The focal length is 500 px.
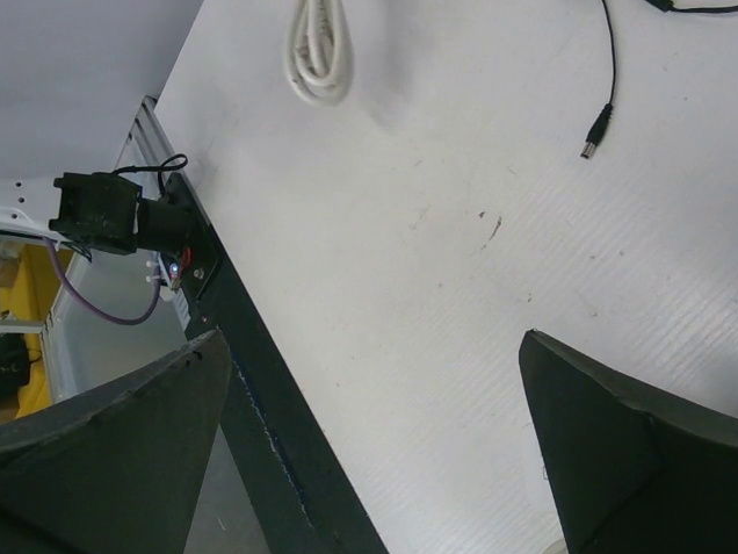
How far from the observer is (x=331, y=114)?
48.5 centimetres

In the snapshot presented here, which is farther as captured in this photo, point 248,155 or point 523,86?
point 248,155

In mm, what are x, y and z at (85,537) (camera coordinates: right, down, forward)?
(-44, 40, 78)

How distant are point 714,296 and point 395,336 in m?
0.22

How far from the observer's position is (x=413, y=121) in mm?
414

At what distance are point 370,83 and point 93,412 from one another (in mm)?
422

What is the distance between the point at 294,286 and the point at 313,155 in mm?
131

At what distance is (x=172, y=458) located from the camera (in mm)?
109

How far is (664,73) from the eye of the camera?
28.8 cm

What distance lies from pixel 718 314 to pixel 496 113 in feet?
0.65

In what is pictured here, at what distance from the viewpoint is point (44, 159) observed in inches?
32.24

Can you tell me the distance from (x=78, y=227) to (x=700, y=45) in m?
0.57

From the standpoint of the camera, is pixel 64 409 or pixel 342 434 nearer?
pixel 64 409

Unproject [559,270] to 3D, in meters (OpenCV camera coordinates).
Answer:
(0.121, -0.005, 0.316)

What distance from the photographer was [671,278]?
0.27 m

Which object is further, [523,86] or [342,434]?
[342,434]

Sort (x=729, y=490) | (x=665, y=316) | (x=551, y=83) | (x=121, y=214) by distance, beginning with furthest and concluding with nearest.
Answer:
(x=121, y=214)
(x=551, y=83)
(x=665, y=316)
(x=729, y=490)

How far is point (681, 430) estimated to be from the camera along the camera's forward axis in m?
0.07

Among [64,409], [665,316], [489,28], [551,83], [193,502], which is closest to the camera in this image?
[64,409]

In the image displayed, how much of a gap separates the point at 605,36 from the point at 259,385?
42.1 centimetres

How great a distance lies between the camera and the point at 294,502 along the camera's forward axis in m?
0.46

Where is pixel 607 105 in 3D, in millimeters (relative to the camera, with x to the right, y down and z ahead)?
(148, -107, 306)

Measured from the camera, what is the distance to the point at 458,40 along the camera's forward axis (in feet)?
1.28
